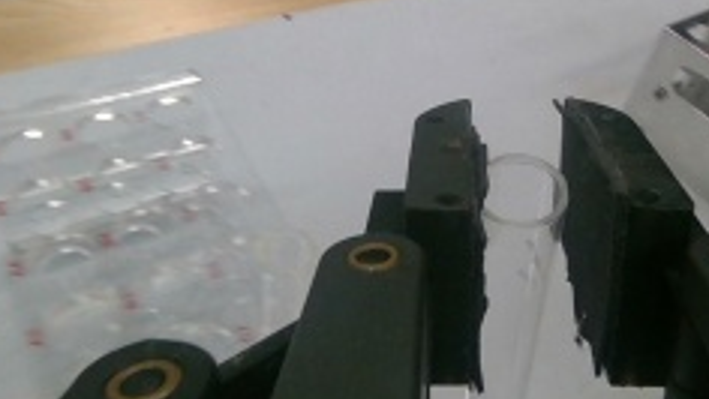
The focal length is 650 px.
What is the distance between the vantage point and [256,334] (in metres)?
0.194

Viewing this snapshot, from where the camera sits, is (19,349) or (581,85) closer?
(19,349)

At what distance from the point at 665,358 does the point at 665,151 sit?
0.308m

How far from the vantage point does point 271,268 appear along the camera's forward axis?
0.690 ft

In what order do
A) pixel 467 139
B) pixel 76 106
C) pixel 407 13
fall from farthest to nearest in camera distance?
pixel 407 13 > pixel 76 106 > pixel 467 139

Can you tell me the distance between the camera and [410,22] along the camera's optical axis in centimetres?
42.5

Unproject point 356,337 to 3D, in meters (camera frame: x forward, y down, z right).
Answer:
(0.063, 0.013, 0.000)

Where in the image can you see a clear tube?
(506,295)

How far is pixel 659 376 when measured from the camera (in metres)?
0.083

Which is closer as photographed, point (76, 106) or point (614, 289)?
point (614, 289)

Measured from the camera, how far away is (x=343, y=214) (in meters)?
0.315

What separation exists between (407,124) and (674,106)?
0.488 feet

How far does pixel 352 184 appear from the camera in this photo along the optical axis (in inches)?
12.91

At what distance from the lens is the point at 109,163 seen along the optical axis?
231 millimetres

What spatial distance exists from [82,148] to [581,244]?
0.622ft

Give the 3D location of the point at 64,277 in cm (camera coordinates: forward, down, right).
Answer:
(20.3, 2.2, -8.2)

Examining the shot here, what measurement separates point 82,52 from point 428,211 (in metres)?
0.376

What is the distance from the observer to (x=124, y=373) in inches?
2.59
